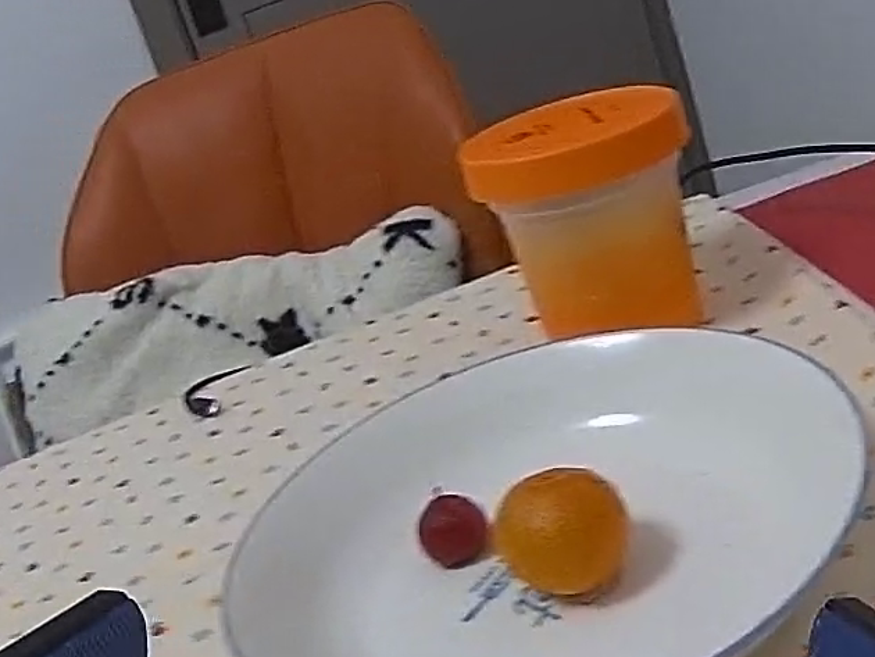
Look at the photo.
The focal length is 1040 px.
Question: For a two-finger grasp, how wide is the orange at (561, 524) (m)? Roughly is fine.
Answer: 0.04 meters.

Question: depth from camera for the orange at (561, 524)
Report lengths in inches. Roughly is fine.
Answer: 12 inches.

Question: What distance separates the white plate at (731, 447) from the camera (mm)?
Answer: 337 millimeters.

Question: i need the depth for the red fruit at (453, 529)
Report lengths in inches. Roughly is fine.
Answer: 13 inches.

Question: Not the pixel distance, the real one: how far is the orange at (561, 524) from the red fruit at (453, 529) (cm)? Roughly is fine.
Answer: 5 centimeters.

